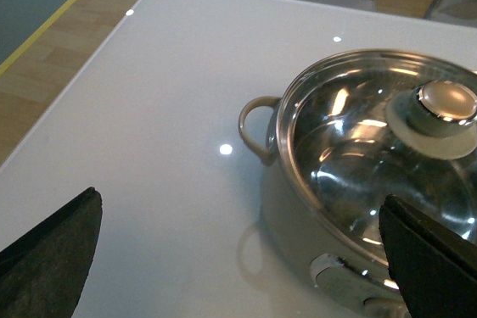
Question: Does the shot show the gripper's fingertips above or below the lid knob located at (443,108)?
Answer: below

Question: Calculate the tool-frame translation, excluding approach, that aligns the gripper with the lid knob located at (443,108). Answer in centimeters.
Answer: right by 16.1 centimeters; down by 3.8 centimeters

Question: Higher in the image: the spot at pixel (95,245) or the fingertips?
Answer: the fingertips

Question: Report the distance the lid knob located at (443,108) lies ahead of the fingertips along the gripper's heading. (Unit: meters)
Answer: 0.140 meters

